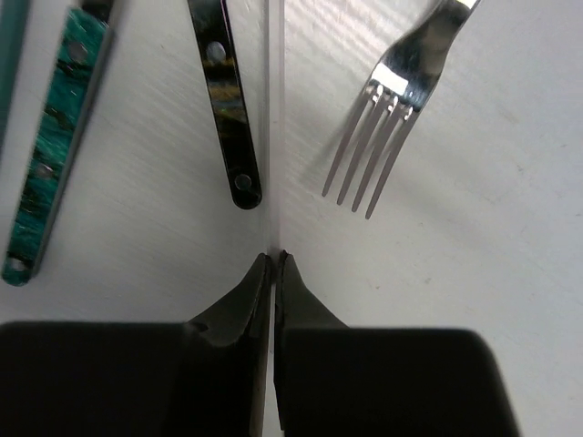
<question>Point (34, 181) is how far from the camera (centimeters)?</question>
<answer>About 13.2cm.</answer>
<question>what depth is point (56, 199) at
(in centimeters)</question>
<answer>I'd say 13.8cm.</answer>
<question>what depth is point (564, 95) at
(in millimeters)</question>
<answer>136mm.</answer>
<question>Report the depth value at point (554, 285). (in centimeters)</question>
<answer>It's roughly 17.1cm from the lens.</answer>
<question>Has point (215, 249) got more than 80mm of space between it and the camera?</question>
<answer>yes</answer>
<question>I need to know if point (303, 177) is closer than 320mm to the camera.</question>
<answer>yes</answer>
